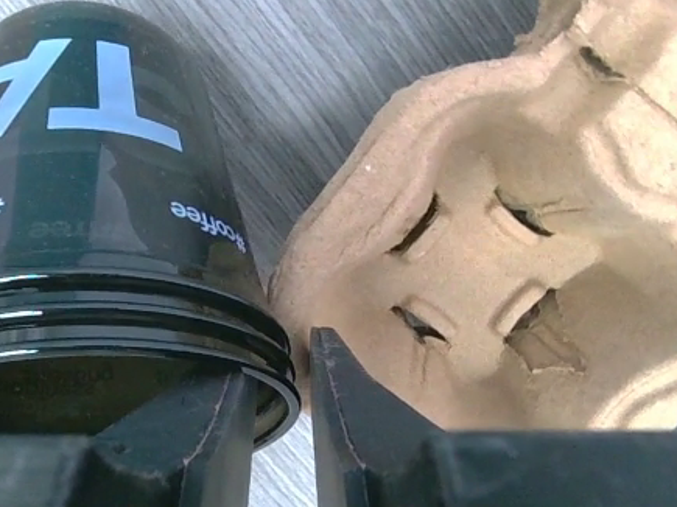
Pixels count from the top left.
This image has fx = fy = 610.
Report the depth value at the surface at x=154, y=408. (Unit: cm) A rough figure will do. ~9 cm
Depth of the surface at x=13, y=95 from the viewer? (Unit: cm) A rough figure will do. ~12 cm
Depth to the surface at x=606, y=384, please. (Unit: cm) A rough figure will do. ~15 cm
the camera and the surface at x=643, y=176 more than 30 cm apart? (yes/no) no
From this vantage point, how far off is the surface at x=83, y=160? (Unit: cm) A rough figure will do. ~11 cm
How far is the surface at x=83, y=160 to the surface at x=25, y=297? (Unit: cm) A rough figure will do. ~3 cm
